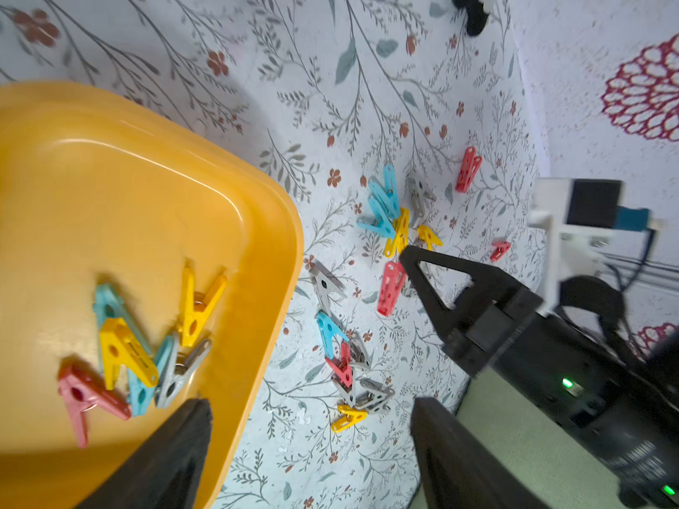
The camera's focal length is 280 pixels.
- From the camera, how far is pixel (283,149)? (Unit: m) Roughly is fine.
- around 0.23 m
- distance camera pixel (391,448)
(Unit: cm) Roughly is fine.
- around 49 cm
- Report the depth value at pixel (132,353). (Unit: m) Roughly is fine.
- around 0.17 m
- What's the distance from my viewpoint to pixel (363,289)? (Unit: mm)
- around 340 mm
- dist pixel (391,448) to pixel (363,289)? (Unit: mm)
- around 317 mm
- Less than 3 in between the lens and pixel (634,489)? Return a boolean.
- false
